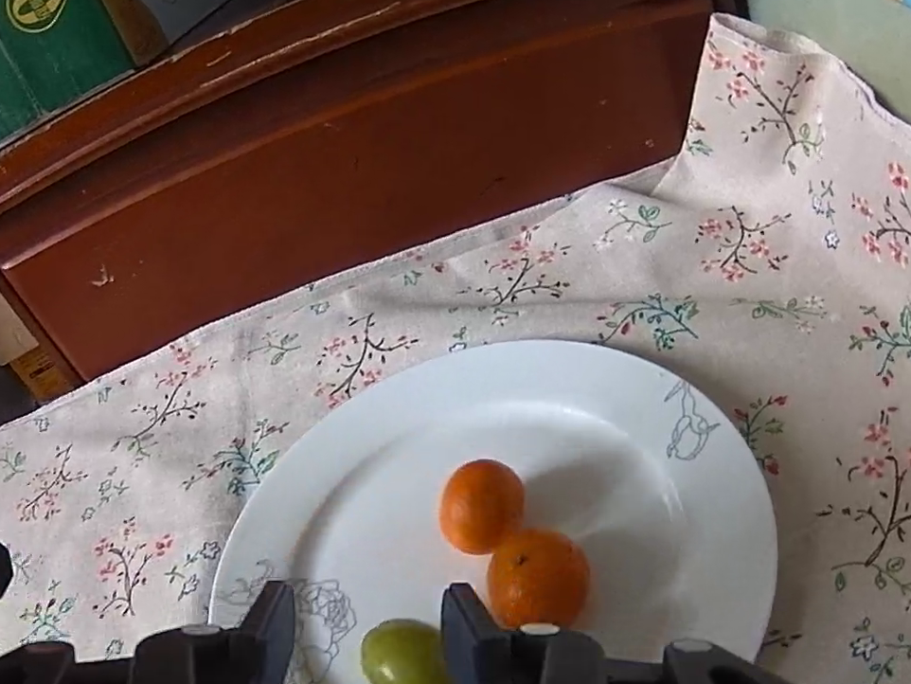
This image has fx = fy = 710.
Query: How far is the white plate at (625, 460) away from the orange at (483, 495)?
Result: 2.3 inches
Query: Depth reading at the white plate?
Result: 9.8 inches
Query: Set the gripper width for the orange at (483, 495): how wide is it?
Result: 1.1 inches
